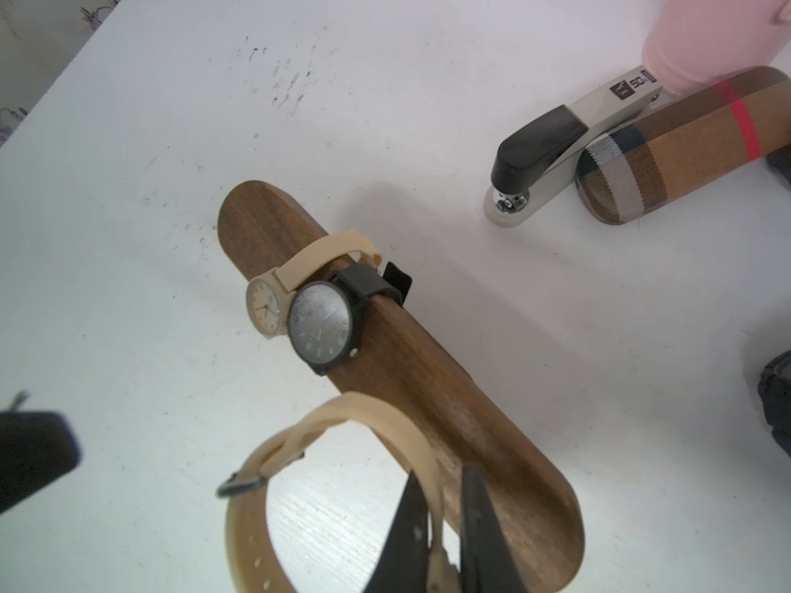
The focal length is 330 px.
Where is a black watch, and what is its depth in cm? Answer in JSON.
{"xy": [327, 307], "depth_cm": 16.5}
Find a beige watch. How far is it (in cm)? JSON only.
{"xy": [271, 289], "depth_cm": 17.0}
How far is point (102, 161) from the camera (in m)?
0.335
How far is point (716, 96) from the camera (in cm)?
22.7
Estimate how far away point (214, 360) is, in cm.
26.6
